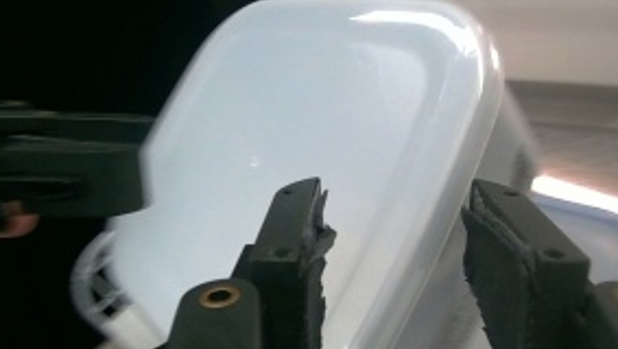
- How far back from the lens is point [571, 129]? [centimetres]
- 146.6 cm.
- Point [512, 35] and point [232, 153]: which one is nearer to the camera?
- Point [232, 153].
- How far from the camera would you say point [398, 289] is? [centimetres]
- 11.4 cm.
